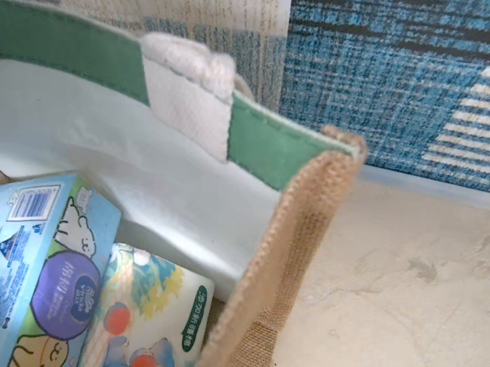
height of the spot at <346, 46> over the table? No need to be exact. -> Approx. 10 centimeters.
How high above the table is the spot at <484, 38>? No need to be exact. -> Approx. 12 centimeters.
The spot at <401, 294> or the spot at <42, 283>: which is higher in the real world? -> The spot at <42, 283>.
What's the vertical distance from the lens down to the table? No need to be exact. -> Approx. 32 centimeters.
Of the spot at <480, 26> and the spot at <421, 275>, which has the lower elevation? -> The spot at <421, 275>.
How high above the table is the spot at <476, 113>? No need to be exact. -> Approx. 6 centimeters.
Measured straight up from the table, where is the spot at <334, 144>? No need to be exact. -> Approx. 23 centimeters.
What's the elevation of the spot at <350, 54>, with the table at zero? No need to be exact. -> Approx. 10 centimeters.
